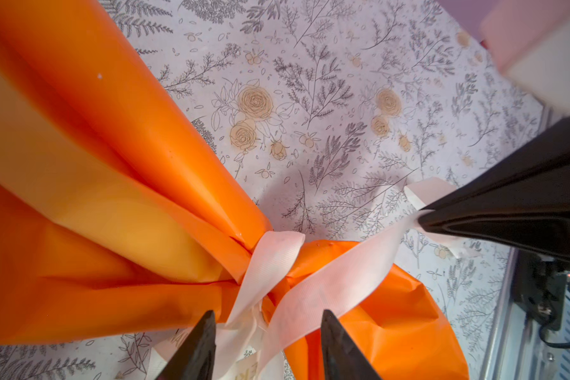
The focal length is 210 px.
[request] Seen from the camera, is the motion right or left when the hand shifts sideways from where the ribbon at (270, 260) is to where the bouquet at (123, 158) is?
[reply] left
[request] If the robot visits the ribbon at (270, 260) first and then the bouquet at (123, 158), which way does it travel between them, left or right?
[reply] left
